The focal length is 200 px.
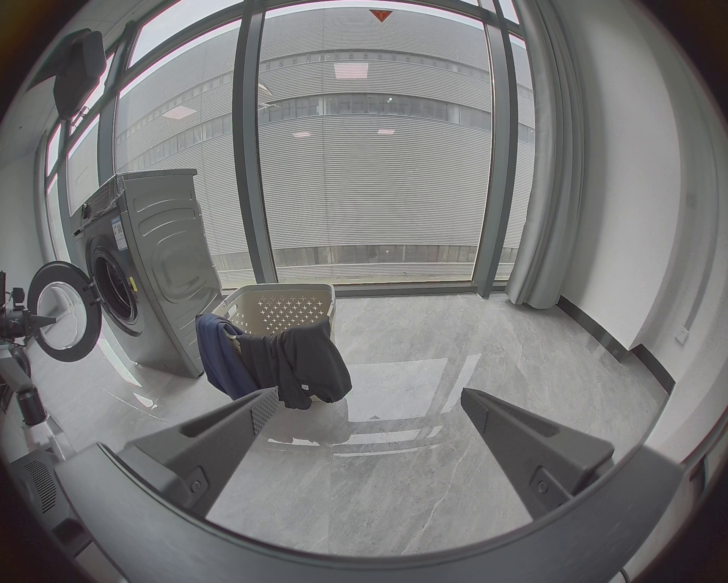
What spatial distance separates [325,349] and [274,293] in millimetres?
351

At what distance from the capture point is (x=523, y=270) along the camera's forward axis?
3.414 ft

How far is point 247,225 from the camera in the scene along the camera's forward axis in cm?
96.5

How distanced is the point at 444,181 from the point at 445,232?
0.325 m

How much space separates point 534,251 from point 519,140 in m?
0.728

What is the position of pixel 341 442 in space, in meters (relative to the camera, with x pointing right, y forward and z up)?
(-0.068, 0.509, -0.464)

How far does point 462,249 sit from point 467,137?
74.1 cm

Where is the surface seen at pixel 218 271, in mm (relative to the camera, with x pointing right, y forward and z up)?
(-1070, 1246, 147)

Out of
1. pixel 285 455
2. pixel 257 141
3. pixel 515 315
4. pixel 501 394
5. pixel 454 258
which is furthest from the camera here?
pixel 454 258

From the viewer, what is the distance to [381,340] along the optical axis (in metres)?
0.931

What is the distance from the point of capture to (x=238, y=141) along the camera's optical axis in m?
0.749

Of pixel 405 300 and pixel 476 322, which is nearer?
pixel 476 322

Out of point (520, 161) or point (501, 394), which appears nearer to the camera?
point (501, 394)

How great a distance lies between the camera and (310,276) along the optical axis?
132.4cm

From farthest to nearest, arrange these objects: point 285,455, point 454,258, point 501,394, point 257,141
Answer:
point 454,258
point 257,141
point 501,394
point 285,455

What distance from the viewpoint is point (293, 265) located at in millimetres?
1276

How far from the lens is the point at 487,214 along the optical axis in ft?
3.682

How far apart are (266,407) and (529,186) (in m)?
1.670

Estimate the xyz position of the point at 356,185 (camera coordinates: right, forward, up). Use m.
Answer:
(-0.045, 1.055, 0.611)

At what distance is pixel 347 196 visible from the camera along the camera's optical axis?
3.555 ft

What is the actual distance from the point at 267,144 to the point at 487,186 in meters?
1.384

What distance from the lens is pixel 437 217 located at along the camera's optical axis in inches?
45.97

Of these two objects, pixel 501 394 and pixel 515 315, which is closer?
pixel 501 394
